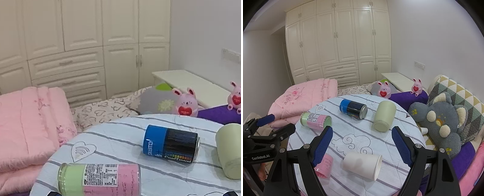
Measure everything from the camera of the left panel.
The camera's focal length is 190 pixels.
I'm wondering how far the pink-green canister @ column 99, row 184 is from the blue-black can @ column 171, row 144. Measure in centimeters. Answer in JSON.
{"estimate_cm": 16.4}

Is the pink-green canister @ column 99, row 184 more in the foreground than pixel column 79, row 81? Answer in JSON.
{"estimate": true}

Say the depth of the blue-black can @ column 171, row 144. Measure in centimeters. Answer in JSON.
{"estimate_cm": 34.7}

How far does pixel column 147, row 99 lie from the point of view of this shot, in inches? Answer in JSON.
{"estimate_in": 55.0}

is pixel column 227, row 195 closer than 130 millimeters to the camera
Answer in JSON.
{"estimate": true}

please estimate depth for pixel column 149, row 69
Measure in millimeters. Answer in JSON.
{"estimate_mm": 2197}

